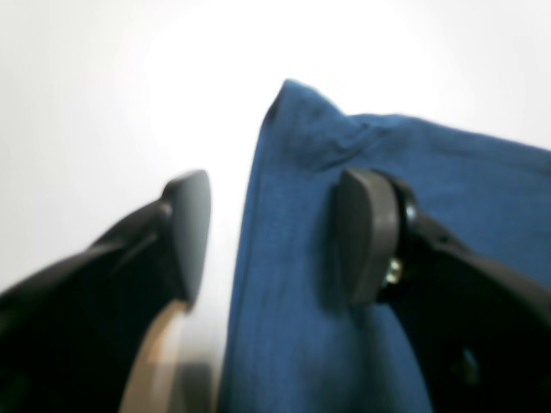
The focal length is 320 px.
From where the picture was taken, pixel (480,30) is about 0.141 m away.
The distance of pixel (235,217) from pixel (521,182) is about 0.127 m.
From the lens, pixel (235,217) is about 0.127 m away.
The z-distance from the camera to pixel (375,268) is 0.087 m.
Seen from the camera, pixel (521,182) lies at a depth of 0.138 m.
